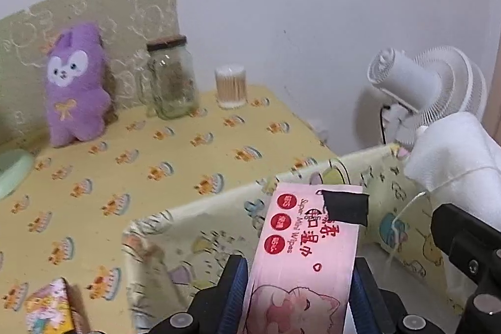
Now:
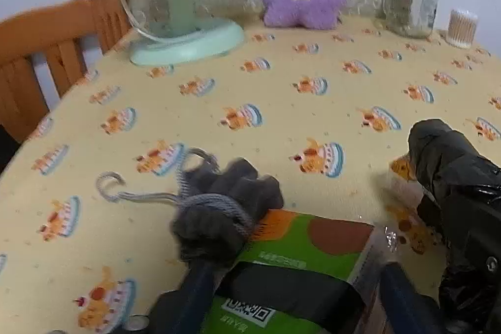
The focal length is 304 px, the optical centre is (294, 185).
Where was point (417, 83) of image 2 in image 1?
[122, 192]
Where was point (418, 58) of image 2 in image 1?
[156, 150]
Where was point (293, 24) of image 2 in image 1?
[71, 140]
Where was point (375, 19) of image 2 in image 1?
[151, 105]
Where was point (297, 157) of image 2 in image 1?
[6, 297]
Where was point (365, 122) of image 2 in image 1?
[52, 256]
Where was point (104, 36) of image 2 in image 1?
out of view
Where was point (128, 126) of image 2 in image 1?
out of view
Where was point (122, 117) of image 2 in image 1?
out of view
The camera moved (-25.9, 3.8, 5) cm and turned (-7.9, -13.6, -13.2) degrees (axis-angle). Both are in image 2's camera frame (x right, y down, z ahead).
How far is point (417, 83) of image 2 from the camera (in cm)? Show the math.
Match in image 1: (122, 192)
Lens distortion: too large to triangulate
Depth by eye ~ 31.6 cm
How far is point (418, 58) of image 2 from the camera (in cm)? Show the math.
Match in image 1: (156, 150)
Lens distortion: too large to triangulate
Depth by eye ~ 38.3 cm
